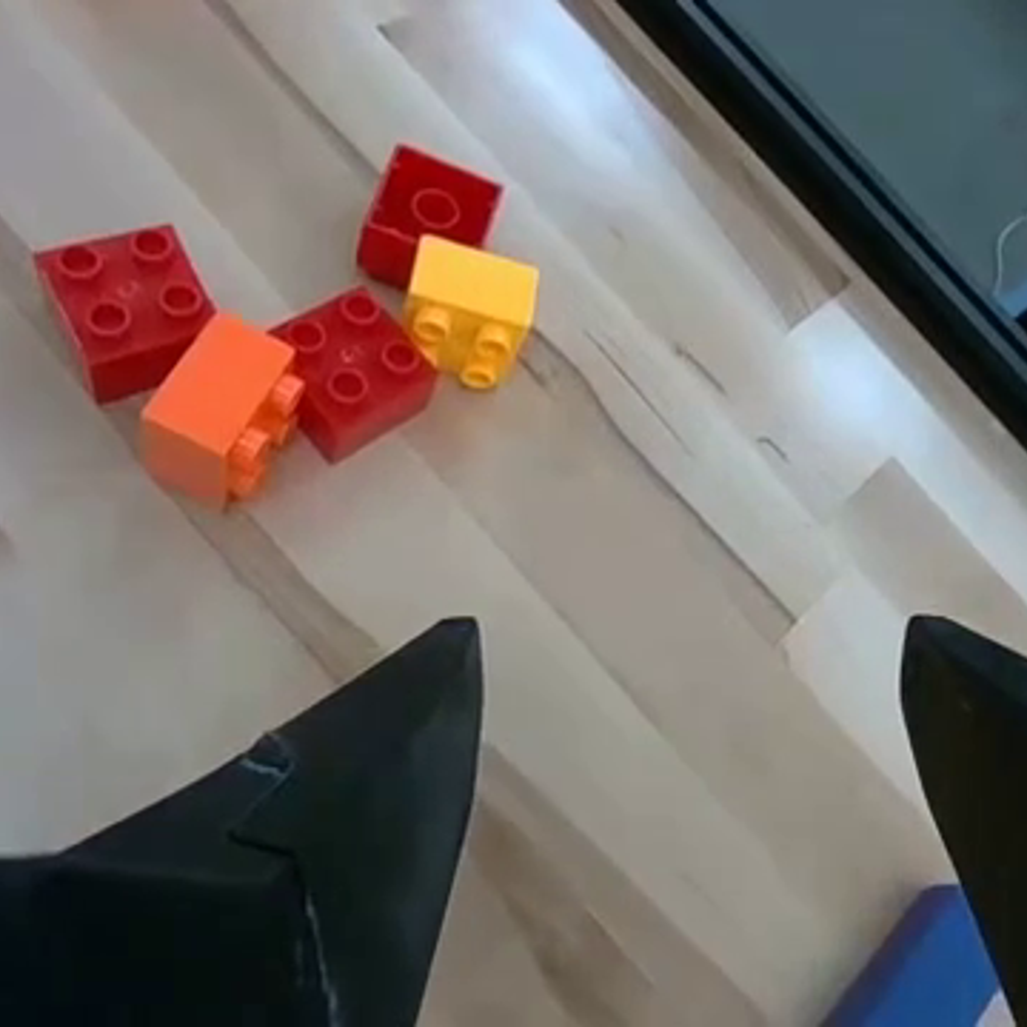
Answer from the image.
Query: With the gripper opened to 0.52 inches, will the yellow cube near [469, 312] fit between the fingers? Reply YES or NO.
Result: NO
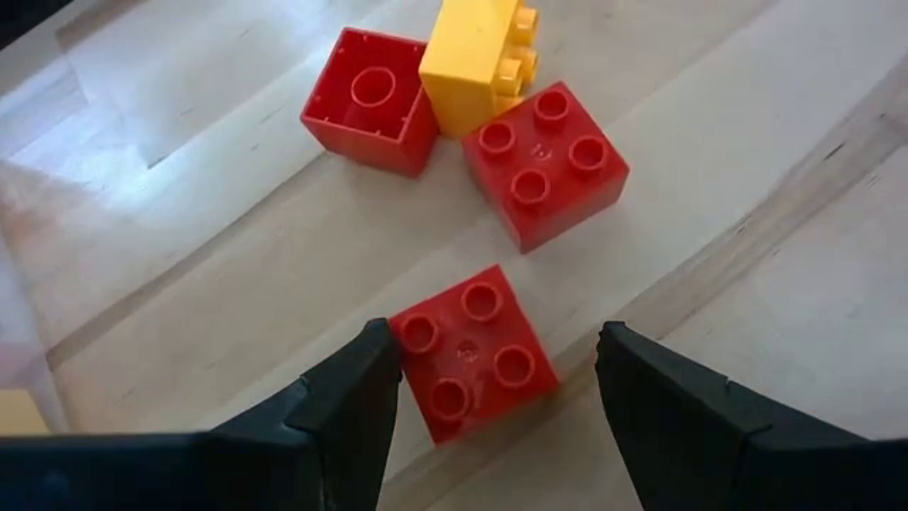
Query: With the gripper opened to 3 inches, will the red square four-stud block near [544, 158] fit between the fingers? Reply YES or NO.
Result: YES
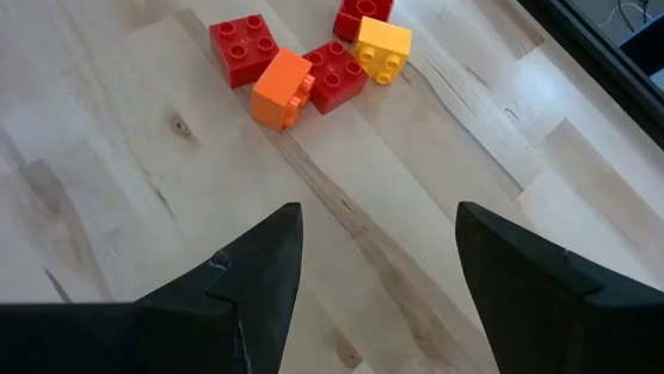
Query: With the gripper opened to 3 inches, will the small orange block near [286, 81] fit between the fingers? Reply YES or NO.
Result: YES
